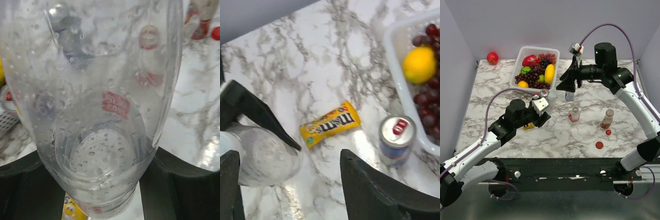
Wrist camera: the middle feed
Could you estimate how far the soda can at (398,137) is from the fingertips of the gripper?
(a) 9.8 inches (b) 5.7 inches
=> a
